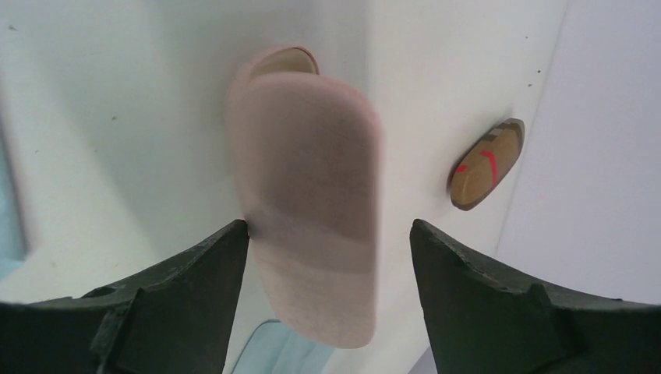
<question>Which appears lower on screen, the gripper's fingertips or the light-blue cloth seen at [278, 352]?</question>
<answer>the light-blue cloth seen at [278, 352]</answer>
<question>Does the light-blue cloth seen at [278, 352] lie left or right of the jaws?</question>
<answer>left</answer>
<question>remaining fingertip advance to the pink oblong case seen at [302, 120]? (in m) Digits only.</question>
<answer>0.009</answer>
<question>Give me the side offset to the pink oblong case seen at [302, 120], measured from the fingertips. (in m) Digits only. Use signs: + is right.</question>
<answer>-0.009</answer>
